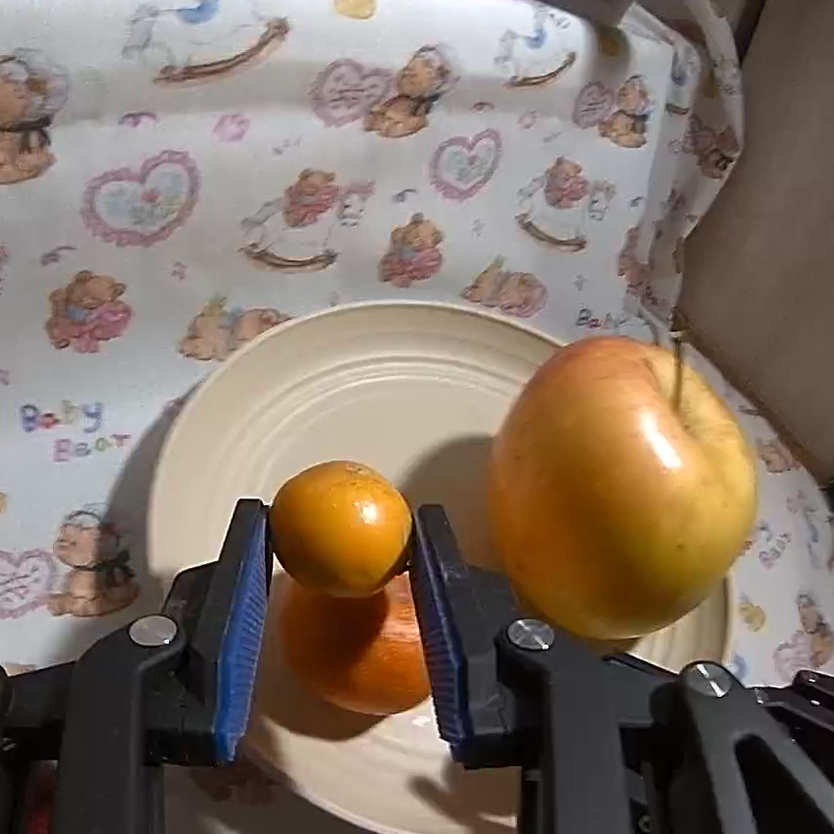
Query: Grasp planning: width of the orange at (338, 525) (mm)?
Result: Around 27 millimetres.
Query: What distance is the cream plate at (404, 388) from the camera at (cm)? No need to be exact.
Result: Around 23 centimetres.
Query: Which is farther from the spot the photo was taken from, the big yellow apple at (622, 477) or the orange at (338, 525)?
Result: The big yellow apple.
